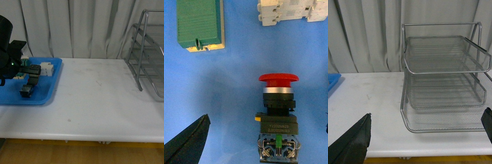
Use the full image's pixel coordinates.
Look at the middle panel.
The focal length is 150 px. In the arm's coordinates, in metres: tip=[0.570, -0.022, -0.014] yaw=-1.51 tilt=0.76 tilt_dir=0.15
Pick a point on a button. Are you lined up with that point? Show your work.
Button: at (277, 123)
Spot straight below the gripper: (265, 116)
Gap right in the picture ≈ 0.010 m
Gap up in the picture ≈ -0.005 m
Picture right, in the arm's axes = (cos(yaw), sin(yaw)) = (cos(-1.51), sin(-1.51)) = (0.061, -0.998)
Picture up, in the arm's axes = (-sin(yaw), cos(yaw)) = (0.998, 0.061)
Move = gap right × picture right + gap up × picture up = 0.010 × (0.061, -0.998) + (-0.005) × (0.998, 0.061) = (-0.004, -0.010) m
Goal = tip + move = (0.570, -0.022) + (-0.004, -0.010) = (0.566, -0.032) m
Distance to move = √((-0.004)² + (-0.010)²) = 0.011 m
Lined up (within 0.02 m)? 0.011 < 0.02, so yes
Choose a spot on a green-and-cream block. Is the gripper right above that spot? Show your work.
Green-and-cream block: at (200, 21)
Spot straight below the gripper: (265, 116)
Gap right in the picture ≈ -0.067 m
Gap up in the picture ≈ 0.095 m
Picture right, in the arm's axes = (cos(yaw), sin(yaw)) = (cos(-1.51), sin(-1.51)) = (0.061, -0.998)
Picture up, in the arm's axes = (-sin(yaw), cos(yaw)) = (0.998, 0.061)
Move = gap right × picture right + gap up × picture up = -0.067 × (0.061, -0.998) + 0.095 × (0.998, 0.061) = (0.091, 0.073) m
Goal = tip + move = (0.570, -0.022) + (0.091, 0.073) = (0.661, 0.051) m
Distance to move = √(0.091² + 0.073²) = 0.117 m
Lined up (within 0.02 m)? 0.117 ≥ 0.02, so no
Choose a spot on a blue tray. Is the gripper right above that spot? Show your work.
Blue tray: at (165, 87)
Spot straight below the gripper: (265, 116)
Gap right in the picture ≈ -0.118 m
Gap up in the picture ≈ 0.033 m
Picture right, in the arm's axes = (cos(yaw), sin(yaw)) = (cos(-1.51), sin(-1.51)) = (0.061, -0.998)
Picture up, in the arm's axes = (-sin(yaw), cos(yaw)) = (0.998, 0.061)
Move = gap right × picture right + gap up × picture up = -0.118 × (0.061, -0.998) + 0.033 × (0.998, 0.061) = (0.026, 0.120) m
Goal = tip + move = (0.570, -0.022) + (0.026, 0.120) = (0.596, 0.098) m
Distance to move = √(0.026² + 0.120²) = 0.123 m
Lined up (within 0.02 m)? 0.123 ≥ 0.02, so no
